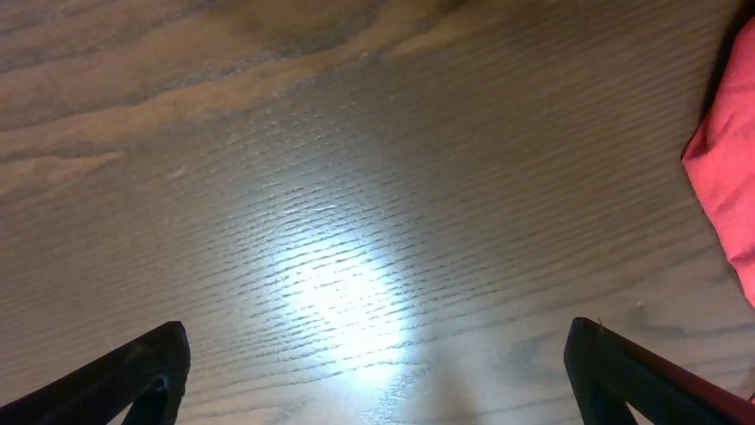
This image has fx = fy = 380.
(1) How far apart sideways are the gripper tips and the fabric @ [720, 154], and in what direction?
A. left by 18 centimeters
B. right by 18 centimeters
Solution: B
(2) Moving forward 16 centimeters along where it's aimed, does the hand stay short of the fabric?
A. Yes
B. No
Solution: B
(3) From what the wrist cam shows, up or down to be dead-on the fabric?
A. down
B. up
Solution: B
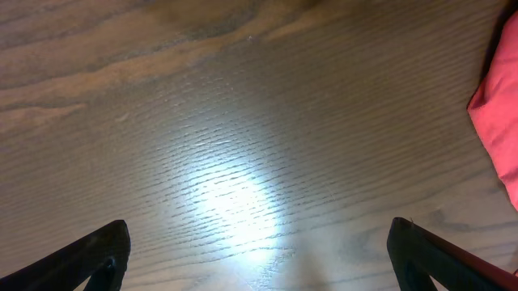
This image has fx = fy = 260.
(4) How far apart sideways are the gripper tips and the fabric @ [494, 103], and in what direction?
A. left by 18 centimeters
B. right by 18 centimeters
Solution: B
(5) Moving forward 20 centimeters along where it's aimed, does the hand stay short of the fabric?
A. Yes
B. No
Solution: B
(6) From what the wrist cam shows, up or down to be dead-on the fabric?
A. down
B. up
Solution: B
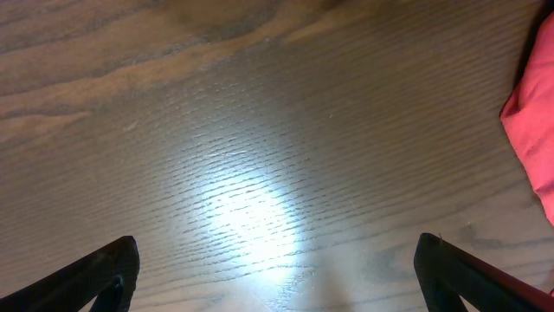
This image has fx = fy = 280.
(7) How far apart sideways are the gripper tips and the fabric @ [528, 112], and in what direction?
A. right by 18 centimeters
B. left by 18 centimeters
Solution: A
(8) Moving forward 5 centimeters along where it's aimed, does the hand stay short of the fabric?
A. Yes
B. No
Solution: A
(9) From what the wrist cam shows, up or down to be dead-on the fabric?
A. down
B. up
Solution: B
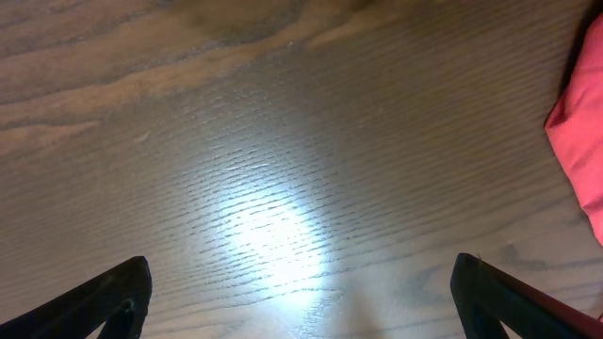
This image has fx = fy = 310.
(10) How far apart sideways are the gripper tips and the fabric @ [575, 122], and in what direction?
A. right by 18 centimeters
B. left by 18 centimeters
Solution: A
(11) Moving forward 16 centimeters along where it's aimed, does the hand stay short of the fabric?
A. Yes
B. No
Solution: B
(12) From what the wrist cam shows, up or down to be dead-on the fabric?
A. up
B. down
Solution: A
